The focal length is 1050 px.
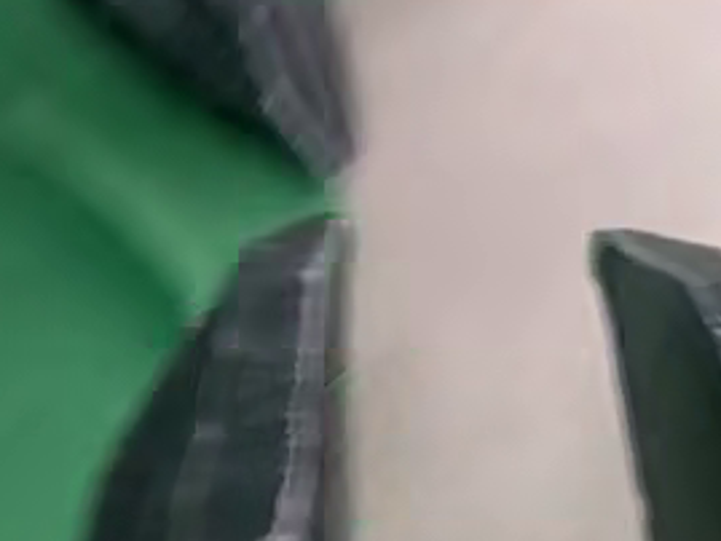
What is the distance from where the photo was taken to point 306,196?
0.474 ft

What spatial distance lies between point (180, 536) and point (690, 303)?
0.131 feet

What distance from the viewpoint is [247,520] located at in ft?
0.205

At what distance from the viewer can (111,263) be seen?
0.141m

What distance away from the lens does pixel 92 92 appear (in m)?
0.145

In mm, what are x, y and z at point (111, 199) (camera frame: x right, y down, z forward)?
(-33, -10, 143)

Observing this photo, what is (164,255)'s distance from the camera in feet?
0.462

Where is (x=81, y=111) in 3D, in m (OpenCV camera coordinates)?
(-0.038, -0.022, 0.145)

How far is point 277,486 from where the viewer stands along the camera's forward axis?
6.4 cm

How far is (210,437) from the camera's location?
0.068 m

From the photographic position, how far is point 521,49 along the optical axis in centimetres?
17.6

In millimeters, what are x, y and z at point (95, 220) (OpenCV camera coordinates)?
(-35, -7, 142)

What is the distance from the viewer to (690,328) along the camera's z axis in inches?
3.05
